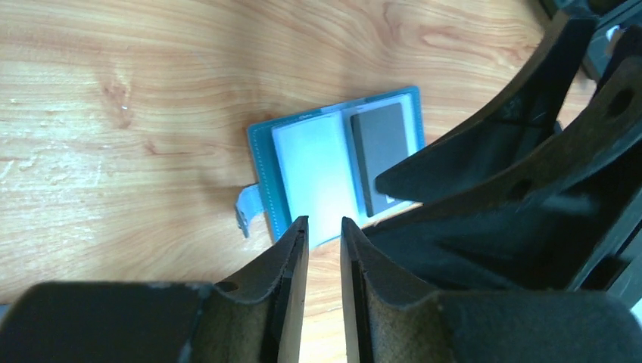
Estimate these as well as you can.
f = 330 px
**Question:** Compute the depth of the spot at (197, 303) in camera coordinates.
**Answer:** It's roughly 1.3 in from the lens.

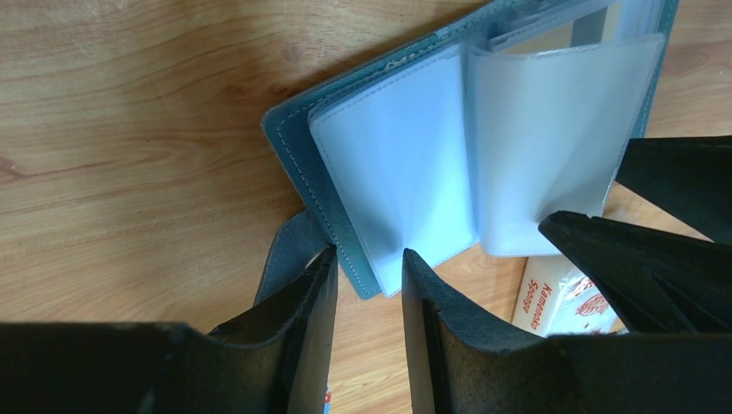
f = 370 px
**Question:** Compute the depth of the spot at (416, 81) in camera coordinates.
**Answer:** It's roughly 4.4 in from the lens.

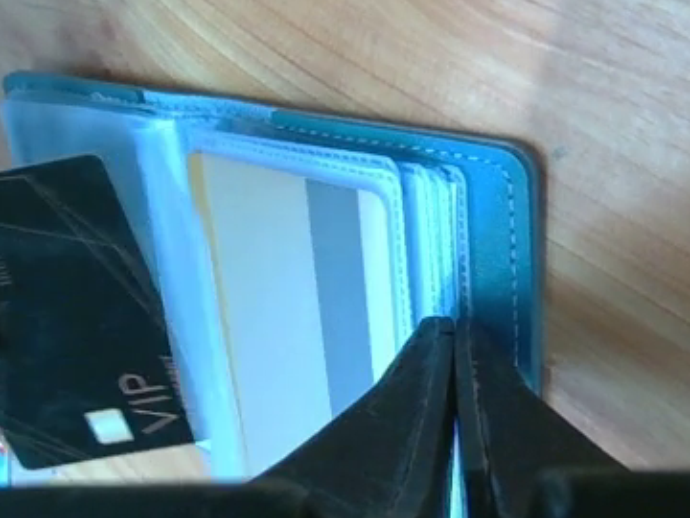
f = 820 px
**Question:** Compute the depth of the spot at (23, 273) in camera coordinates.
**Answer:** It's roughly 8.2 in from the lens.

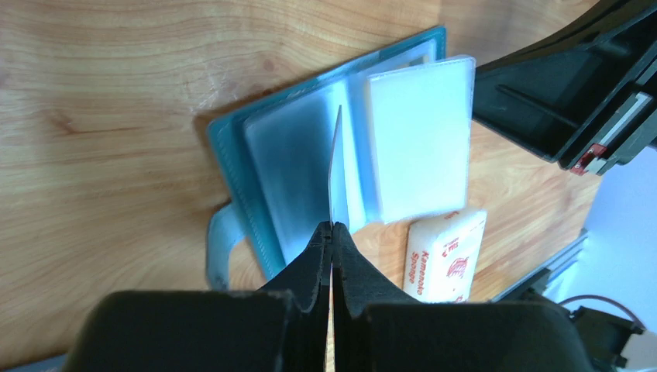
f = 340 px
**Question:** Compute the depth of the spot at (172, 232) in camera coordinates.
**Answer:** It's roughly 5.8 in from the lens.

